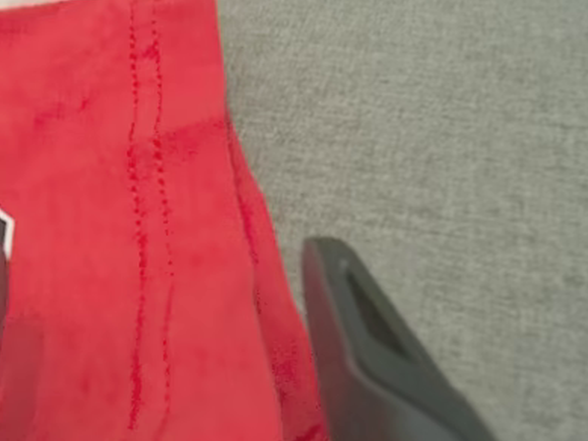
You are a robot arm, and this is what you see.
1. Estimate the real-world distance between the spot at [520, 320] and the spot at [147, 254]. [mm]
60 mm or so.
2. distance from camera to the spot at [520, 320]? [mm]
The spot at [520, 320] sits about 129 mm away.
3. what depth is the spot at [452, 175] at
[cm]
That's 15.1 cm.
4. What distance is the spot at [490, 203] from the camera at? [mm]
The spot at [490, 203] sits about 147 mm away.
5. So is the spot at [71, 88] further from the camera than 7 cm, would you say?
Yes
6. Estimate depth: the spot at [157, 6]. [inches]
6.3 in from the camera.
